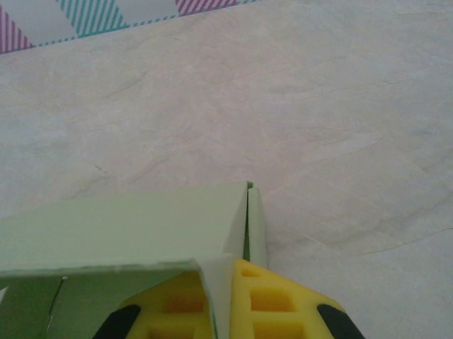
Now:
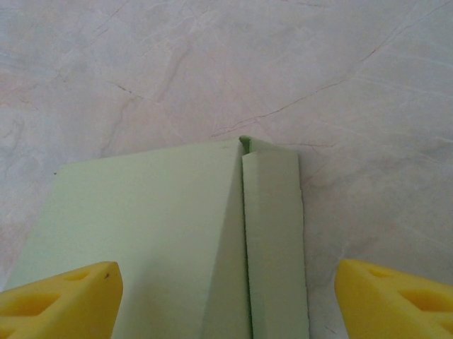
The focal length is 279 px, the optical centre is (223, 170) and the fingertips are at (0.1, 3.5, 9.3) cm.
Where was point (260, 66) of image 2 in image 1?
[213, 180]
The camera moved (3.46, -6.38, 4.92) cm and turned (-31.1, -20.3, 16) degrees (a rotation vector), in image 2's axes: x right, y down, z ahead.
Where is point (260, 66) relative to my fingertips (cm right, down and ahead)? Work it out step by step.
Match in image 1: (213, 180)
Lens distortion: small
With the camera's turn undone = (213, 180) rotated by (31.1, 20.3, -16) degrees = (301, -2)
Parallax in y = -2 − 66 = -68 px
Pixels from centre = -2 − 170 = -172 px
Depth = (focal length × move down − pixels from centre × move ahead) / parallax = (279 × (-6.38) − (-172) × 4.92) / (-68) = (-1780.02 − (-846.24)) / (-68) = -933.78 / (-68) = 13.7 cm
Right of the camera = (x − centre x) × depth / focal length = (260 − 223) × 13.7 / 279 = 1.8 cm
Down from the camera = (y − centre y) × depth / focal length = (66 − 170) × 13.7 / 279 = -5.1 cm
Offset = (right, down, depth) − fingertips = (1.8, -5.1, 13.7) − (0.1, 3.5, 9.3) = (1.7, -8.6, 4.4) cm
Between the fingers? no
